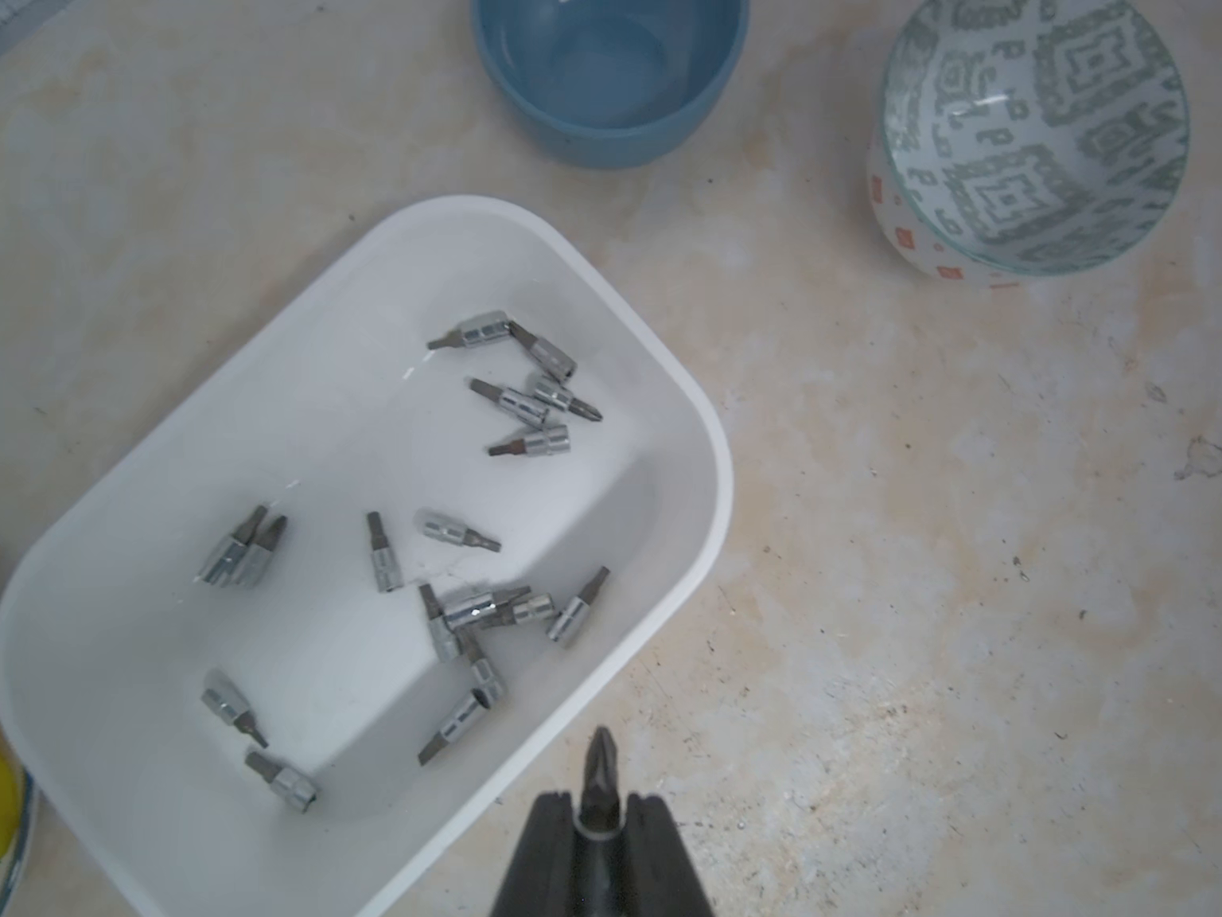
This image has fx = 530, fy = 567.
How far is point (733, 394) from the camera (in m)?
0.244
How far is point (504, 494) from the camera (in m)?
0.239
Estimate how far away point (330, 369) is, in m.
0.216
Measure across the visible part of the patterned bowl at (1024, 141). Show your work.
Physical span ≈ 10.9 cm
Edge pixels: (871, 143), (1188, 143)
Apparent span = 1188 − 871 = 317 px
